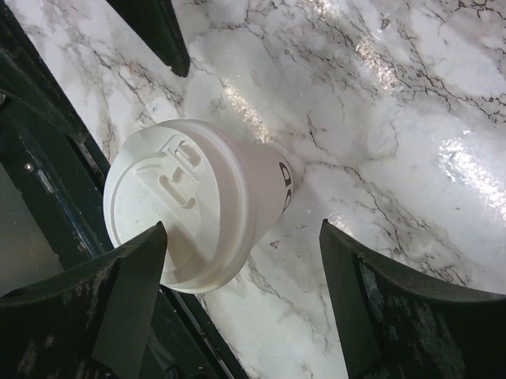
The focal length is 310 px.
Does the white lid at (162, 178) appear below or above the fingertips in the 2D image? Above.
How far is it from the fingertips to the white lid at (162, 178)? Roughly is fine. 47 millimeters.
